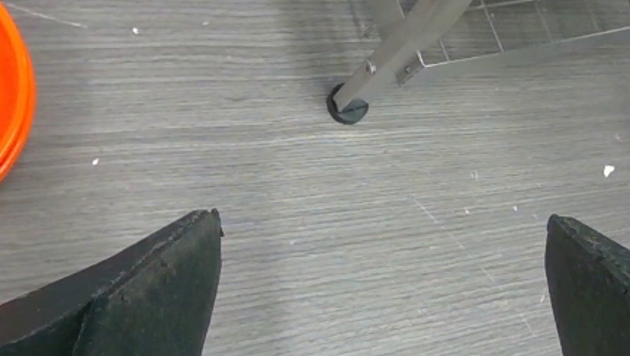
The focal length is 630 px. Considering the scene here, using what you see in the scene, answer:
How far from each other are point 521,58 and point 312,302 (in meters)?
0.212

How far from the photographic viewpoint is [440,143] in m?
0.373

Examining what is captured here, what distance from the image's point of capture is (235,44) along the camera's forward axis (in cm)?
35.1

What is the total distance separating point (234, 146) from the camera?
33.8cm

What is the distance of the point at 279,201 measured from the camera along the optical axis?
0.338m

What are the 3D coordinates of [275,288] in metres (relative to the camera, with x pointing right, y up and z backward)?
(-0.019, -0.056, -0.328)

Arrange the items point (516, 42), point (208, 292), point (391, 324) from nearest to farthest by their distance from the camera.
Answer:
point (208, 292) < point (391, 324) < point (516, 42)

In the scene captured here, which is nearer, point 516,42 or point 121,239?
point 121,239

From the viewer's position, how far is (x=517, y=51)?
1.303 feet

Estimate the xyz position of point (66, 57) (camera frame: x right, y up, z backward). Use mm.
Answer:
(-122, 60, -325)

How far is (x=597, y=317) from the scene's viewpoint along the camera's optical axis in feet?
0.350

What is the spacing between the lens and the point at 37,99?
0.317 m

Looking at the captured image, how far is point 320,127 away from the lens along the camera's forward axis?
35.4 centimetres

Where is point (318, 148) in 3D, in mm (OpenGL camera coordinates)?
(3, 16, -350)

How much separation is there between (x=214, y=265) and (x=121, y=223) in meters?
0.180

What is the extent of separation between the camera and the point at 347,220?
34.6 cm

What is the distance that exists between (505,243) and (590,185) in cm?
7.9

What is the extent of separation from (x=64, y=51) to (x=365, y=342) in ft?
0.697

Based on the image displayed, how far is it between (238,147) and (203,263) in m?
0.202

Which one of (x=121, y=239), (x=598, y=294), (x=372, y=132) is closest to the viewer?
(x=598, y=294)

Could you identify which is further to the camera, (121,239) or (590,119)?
(590,119)

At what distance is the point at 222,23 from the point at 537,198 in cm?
21.7

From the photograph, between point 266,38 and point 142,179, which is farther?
point 266,38
